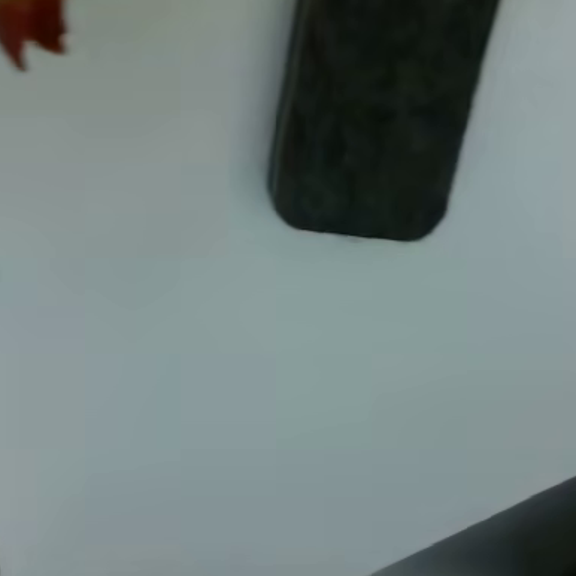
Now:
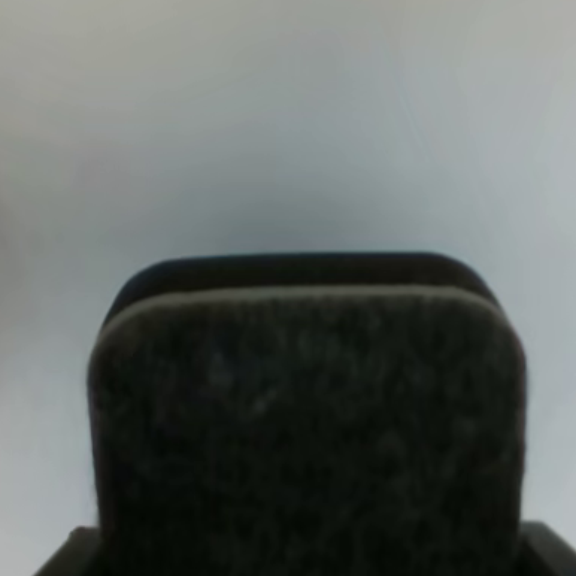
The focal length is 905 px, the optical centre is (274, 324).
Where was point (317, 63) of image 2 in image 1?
out of view
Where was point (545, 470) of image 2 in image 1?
[567, 48]
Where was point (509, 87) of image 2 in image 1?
out of view
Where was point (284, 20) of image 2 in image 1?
out of view
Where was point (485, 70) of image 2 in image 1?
out of view
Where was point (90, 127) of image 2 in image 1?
out of view
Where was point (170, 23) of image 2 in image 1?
out of view
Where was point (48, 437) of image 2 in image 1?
out of view
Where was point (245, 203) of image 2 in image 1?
out of view
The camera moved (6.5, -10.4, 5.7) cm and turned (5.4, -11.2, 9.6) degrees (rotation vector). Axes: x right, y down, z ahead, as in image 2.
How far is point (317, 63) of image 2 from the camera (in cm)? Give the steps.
Same point in image 1: out of view, so can't triangulate
Estimated depth ≈ 15.9 cm
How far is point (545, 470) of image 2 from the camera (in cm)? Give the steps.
Same point in image 1: (567, 48)
Lens distortion: small
Without the rotation = (567, 48) rotated by (-5.4, 11.2, -9.6) degrees = (718, 58)
Disparity in y = 58 - 470 = -412 px
Pixels from centre = 58 - 324 = -266 px
Depth = (focal length × move down - pixels from centre × move ahead) / disparity = (905 × (-10.4) - (-266) × 5.7) / (-412) = (-9412 - (-1516.2)) / (-412) = -7895.8 / (-412) = 19.2 cm
